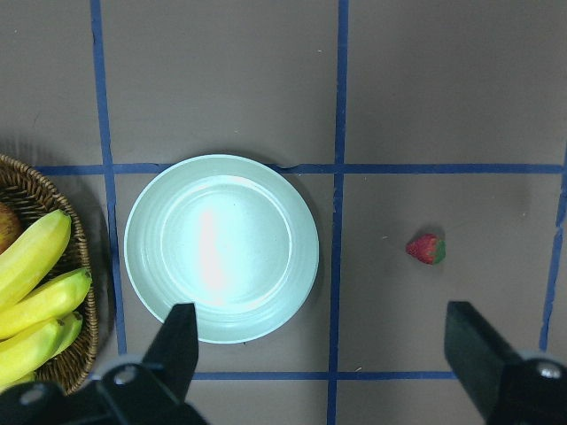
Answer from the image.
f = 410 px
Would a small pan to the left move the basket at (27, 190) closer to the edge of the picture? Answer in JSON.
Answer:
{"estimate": "no"}
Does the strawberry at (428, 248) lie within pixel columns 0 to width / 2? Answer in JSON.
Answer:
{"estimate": "no"}
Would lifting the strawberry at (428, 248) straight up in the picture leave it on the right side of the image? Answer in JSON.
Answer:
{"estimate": "yes"}
